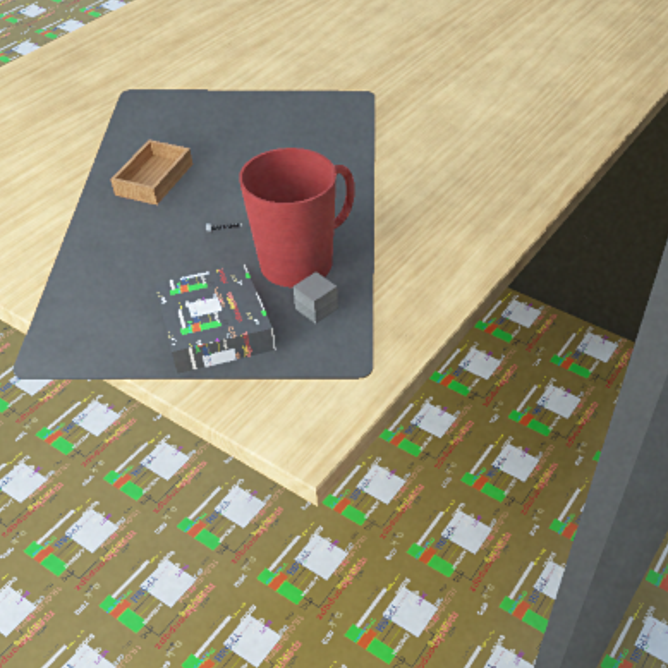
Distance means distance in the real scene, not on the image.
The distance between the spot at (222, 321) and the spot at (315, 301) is 4 inches.
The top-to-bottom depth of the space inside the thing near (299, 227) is 5 inches.
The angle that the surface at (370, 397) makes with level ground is 0 deg.
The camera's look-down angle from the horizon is 45 deg.
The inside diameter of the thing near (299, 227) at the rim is 4 inches.
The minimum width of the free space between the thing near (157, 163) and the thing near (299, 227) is 6 inches.
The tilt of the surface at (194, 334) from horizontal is 12 deg.
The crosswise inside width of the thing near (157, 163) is 2 inches.
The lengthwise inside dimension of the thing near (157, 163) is 3 inches.
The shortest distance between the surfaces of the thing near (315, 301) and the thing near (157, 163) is 10 inches.
